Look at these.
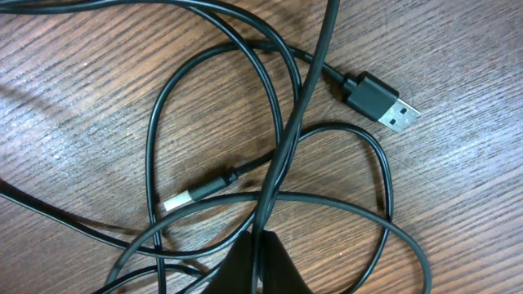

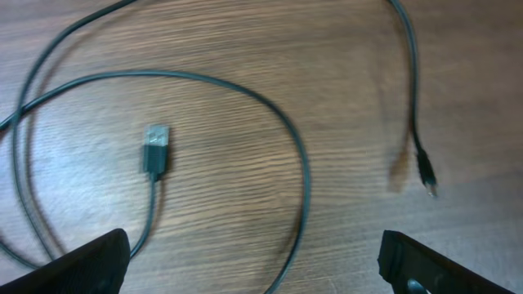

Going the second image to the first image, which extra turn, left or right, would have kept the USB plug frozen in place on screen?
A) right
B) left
A
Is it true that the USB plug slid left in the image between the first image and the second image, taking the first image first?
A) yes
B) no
A
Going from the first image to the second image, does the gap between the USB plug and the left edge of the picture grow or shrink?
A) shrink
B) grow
A
